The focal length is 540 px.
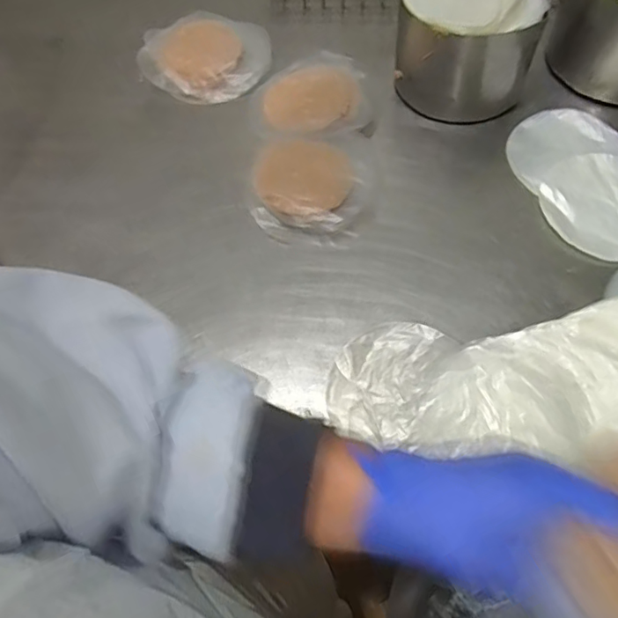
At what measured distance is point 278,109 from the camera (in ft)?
1.83

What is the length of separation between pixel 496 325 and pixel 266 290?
0.21m

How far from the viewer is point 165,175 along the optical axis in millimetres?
569

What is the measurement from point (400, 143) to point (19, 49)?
50.4cm

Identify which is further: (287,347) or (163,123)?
(163,123)

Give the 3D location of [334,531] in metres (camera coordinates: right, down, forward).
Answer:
(0.013, 0.113, 0.286)

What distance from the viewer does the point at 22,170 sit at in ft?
1.93

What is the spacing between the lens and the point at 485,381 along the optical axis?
0.43 m

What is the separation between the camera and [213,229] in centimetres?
54.2

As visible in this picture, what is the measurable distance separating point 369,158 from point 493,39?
16.3cm

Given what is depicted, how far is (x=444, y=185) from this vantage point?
0.54 meters

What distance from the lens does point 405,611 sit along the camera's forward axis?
0.47m

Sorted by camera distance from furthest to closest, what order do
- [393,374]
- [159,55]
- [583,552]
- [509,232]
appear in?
[159,55], [509,232], [393,374], [583,552]

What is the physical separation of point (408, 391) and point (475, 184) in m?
0.23

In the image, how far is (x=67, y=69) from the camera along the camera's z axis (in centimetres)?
66.1

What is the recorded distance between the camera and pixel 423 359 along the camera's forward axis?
45.9 cm

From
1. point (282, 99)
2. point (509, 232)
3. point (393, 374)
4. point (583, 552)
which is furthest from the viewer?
point (282, 99)

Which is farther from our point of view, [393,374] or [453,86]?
[453,86]

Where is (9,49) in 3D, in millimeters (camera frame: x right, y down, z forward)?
(-382, -332, 690)

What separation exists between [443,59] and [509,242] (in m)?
0.20

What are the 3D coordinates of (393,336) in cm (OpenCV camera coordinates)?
(7.5, 2.3, 47.2)

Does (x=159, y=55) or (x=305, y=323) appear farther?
(x=159, y=55)

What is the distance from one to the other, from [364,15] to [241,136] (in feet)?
0.86
